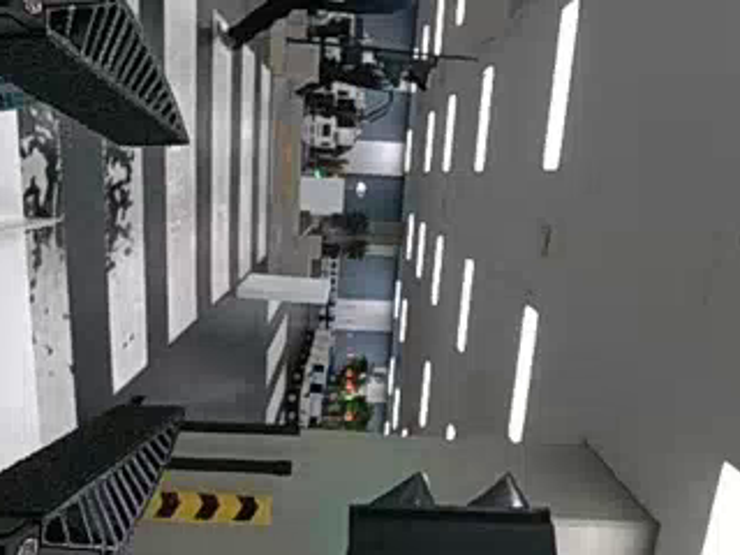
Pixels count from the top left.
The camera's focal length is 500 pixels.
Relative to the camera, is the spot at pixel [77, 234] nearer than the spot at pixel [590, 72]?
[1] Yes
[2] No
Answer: 1
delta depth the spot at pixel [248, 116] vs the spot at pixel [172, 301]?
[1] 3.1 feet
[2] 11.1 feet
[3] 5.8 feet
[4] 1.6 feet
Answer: 3
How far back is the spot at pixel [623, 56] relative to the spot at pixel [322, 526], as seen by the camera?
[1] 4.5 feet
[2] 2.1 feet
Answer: 2
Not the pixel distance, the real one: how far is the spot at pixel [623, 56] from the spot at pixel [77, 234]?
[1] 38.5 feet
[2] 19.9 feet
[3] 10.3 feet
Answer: 3
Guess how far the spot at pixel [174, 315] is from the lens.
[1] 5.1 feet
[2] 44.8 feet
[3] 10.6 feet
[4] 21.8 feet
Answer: 3
